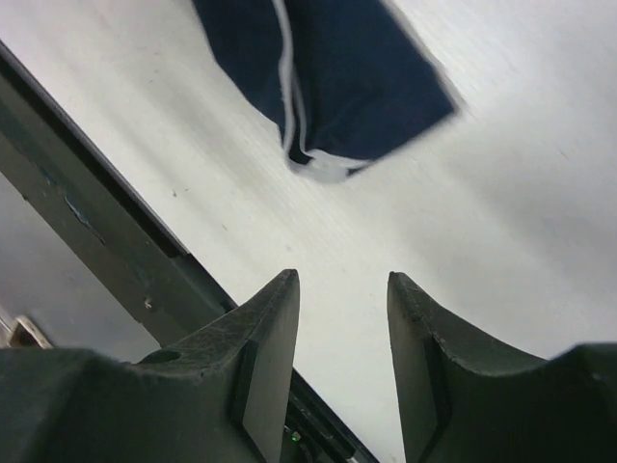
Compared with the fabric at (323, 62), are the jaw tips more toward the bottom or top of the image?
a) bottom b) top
a
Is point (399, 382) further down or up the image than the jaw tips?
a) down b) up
a
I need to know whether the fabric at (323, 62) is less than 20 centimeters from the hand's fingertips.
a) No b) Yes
b
